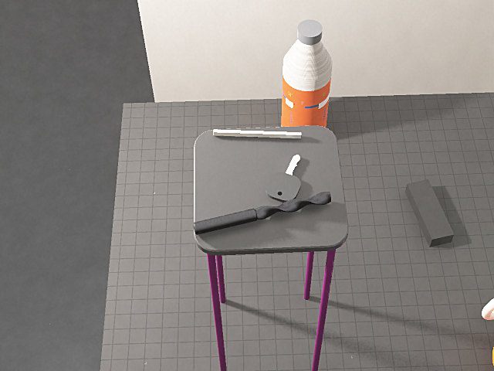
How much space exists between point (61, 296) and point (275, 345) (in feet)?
3.35

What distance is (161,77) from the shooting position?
1565mm

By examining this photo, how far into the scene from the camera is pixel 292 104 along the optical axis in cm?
101.7

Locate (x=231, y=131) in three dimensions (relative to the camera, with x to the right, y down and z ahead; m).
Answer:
(-0.013, -0.047, 0.691)

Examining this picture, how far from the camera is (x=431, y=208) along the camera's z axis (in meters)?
1.00

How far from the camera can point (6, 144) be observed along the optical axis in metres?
2.08

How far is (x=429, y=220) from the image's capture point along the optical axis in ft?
3.24

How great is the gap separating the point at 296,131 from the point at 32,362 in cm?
123.5

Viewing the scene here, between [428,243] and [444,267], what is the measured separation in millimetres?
37

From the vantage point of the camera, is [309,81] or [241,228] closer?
[241,228]

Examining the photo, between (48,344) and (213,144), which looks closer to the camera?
(213,144)

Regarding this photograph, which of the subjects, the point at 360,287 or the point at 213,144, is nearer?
the point at 213,144

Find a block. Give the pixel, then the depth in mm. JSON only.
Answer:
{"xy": [429, 213], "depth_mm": 993}

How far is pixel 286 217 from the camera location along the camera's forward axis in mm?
645

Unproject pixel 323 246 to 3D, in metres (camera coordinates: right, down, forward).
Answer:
(0.062, 0.049, 0.629)

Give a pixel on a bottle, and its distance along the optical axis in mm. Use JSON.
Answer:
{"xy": [306, 78], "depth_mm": 970}

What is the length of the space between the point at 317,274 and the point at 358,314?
71mm

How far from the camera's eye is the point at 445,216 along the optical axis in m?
0.99

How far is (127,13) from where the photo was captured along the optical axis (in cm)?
236.2
